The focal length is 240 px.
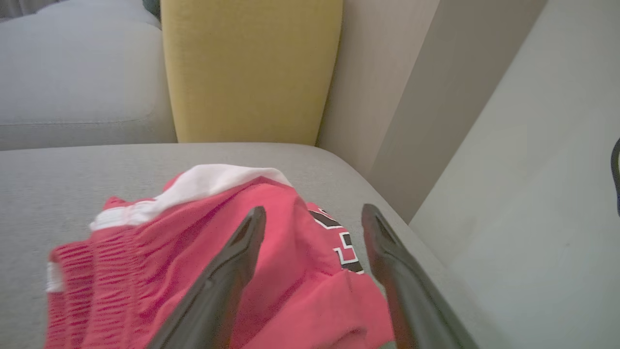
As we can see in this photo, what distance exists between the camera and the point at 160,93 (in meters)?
0.53

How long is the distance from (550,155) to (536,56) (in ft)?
0.54

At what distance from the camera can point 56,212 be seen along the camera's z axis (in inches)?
8.01

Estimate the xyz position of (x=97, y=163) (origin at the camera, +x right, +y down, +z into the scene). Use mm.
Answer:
(-254, -36, 276)

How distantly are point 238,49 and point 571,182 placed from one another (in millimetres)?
559

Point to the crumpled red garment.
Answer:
(145, 261)

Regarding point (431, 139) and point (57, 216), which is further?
point (431, 139)

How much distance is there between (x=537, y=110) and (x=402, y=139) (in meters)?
0.22

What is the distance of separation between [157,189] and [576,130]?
574mm

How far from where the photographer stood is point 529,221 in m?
0.40

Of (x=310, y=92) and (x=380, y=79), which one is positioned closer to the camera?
(x=380, y=79)

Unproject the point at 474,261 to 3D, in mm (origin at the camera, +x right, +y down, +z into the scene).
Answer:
(340, 139, 486)

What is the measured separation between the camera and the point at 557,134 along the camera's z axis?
13.97 inches

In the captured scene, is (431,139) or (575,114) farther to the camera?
(431,139)

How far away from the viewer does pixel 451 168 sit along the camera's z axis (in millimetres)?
529

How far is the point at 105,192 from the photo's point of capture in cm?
23.7

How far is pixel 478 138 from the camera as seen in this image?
0.47 m

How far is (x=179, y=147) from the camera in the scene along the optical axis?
0.35 metres
